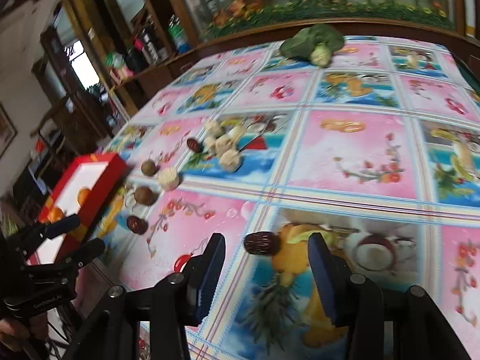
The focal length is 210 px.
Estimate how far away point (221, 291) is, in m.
0.149
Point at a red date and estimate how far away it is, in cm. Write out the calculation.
Location: (261, 243)
Endpoints: (243, 243), (280, 243)
Size in the image = 280 - 243 = 37 px
Real size ≈ 2.9 cm
Depth = focal length * real size / size in the image = 210 * 2.9 / 37 = 16.5 cm
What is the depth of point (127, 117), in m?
1.859
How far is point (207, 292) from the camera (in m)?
0.076
